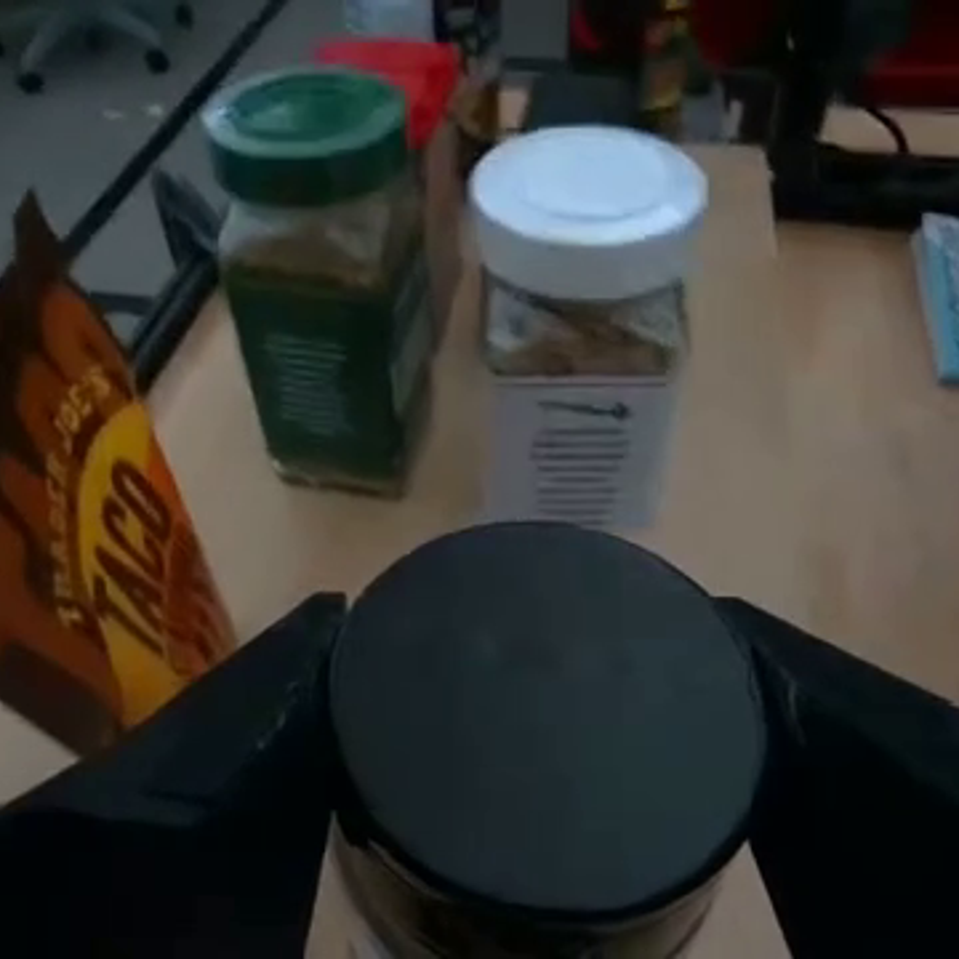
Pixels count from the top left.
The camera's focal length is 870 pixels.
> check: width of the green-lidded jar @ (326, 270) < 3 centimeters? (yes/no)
No
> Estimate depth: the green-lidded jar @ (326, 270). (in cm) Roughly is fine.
The depth is 20 centimeters.
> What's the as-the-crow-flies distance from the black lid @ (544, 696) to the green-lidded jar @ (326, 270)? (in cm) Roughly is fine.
Estimated: 14 centimeters.
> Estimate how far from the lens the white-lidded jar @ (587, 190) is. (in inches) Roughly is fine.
Depth: 6 inches.
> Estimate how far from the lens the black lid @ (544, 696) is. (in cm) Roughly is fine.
Approximately 8 centimeters.
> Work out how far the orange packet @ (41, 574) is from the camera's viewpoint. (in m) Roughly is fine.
About 0.12 meters from the camera.
